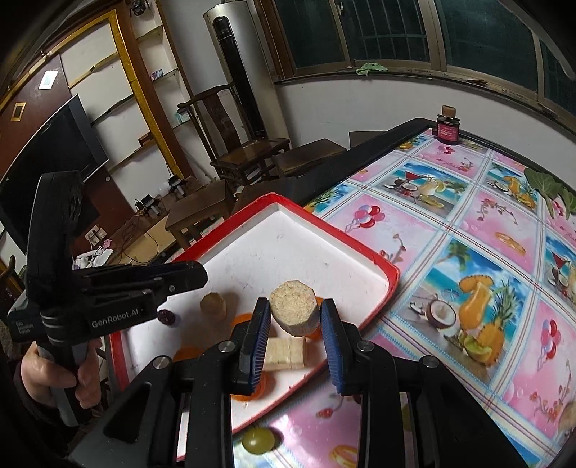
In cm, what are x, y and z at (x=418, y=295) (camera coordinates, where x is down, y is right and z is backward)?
(4.7, 12.3, -19.1)

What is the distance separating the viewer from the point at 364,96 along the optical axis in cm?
115.8

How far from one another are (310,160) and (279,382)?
1060 mm

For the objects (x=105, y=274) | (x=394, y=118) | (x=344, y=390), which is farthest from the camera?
(x=394, y=118)

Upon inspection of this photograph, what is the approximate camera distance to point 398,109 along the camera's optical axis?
3.454 ft

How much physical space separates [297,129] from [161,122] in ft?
3.98

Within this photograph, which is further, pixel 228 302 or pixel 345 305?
pixel 228 302

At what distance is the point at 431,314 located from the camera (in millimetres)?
173

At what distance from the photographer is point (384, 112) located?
1141mm

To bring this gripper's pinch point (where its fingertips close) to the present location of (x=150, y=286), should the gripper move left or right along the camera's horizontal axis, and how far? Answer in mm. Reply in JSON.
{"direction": "left", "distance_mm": 100}

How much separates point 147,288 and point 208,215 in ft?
3.25

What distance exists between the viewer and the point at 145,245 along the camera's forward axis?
1.39 meters

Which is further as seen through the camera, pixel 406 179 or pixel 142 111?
pixel 142 111

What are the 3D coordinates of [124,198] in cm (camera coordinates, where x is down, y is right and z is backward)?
(-43.2, -147.9, -147.2)

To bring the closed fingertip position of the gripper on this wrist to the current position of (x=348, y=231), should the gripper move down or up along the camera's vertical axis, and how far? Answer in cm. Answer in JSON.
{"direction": "up", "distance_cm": 5.7}

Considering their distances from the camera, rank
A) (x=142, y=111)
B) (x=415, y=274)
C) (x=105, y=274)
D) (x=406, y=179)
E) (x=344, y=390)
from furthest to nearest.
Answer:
(x=142, y=111) → (x=406, y=179) → (x=415, y=274) → (x=105, y=274) → (x=344, y=390)

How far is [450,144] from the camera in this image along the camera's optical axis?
37.6 cm

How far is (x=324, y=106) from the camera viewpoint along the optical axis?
1453 millimetres

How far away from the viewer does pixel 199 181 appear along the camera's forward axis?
1.72m

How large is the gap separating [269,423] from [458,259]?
10.01 inches

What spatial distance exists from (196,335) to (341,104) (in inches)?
65.28

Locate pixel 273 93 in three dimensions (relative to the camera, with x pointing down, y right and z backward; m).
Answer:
(-1.304, -0.175, -1.541)

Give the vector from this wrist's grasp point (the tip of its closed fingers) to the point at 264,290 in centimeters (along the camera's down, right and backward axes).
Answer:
(0.9, -3.2, -10.0)

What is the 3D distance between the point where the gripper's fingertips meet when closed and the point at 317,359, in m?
0.07

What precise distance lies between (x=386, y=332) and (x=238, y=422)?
0.15 m

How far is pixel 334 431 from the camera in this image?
0.420 feet
